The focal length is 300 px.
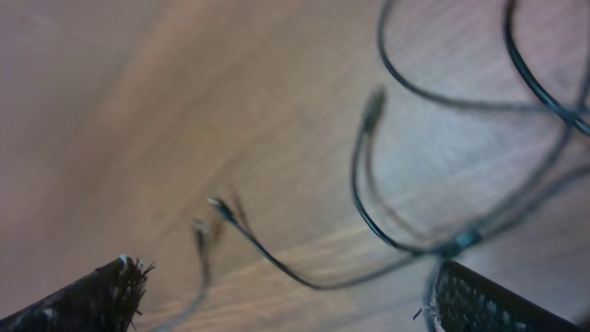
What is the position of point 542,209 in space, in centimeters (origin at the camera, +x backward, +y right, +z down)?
(-19.1, 16.1, 2.9)

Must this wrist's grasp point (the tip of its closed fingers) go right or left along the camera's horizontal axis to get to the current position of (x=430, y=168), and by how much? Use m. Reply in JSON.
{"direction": "right", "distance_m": 0.106}

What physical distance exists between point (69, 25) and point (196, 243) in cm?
33.8

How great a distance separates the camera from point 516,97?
198 mm

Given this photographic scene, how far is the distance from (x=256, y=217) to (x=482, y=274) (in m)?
0.207

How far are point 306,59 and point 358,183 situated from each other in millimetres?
129

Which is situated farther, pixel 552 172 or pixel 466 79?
pixel 466 79

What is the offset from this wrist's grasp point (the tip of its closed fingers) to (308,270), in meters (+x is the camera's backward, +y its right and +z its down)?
(-0.191, 0.016, 0.067)

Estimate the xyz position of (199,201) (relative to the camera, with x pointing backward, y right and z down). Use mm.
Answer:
(-372, -115, 46)

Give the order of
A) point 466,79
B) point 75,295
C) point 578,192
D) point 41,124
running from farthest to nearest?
point 41,124
point 466,79
point 578,192
point 75,295

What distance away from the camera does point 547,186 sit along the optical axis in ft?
0.622

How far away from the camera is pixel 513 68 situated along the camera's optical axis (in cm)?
19.9

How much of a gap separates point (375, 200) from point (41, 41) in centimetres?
48.1

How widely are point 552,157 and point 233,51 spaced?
1.002ft

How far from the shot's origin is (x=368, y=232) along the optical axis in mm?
254

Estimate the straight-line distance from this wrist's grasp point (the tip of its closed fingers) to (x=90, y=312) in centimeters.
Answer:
5.4

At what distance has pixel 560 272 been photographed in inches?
7.32

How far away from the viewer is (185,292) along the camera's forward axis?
1.271 ft

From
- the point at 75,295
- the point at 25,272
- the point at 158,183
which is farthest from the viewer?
the point at 25,272

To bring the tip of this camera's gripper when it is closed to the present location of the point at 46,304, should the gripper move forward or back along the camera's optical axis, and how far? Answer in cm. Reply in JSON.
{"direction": "back", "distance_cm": 3.3}

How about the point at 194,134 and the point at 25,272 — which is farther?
the point at 25,272

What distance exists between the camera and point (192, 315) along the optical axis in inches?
14.97

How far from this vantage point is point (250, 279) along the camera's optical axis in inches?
12.85

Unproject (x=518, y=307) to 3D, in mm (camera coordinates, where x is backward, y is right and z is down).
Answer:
(-65, 50, 31)

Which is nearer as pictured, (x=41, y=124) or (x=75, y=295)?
(x=75, y=295)

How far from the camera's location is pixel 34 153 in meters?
0.610

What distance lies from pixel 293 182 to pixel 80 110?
1.579ft
